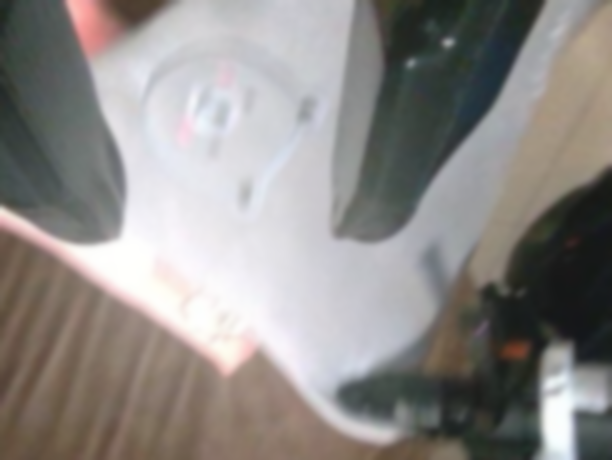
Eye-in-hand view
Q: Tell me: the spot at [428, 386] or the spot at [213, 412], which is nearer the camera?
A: The nearer one is the spot at [428, 386].
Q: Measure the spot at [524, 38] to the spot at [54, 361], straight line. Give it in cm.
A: The distance is about 63.7 centimeters.
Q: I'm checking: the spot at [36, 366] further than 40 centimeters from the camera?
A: Yes.
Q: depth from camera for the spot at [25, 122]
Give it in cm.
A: The camera is 6.3 centimeters from the spot at [25, 122].
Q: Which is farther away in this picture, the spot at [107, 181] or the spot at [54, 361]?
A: The spot at [54, 361].
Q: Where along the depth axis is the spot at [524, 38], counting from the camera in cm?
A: Its depth is about 6.4 centimeters.
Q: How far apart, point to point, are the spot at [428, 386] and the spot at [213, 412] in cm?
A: Best guess: 38.7 centimeters.
